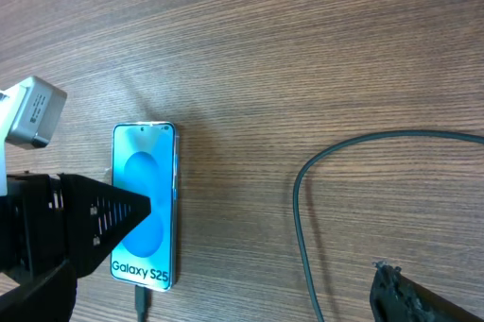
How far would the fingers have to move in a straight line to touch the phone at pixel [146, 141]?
Approximately 19.6 centimetres

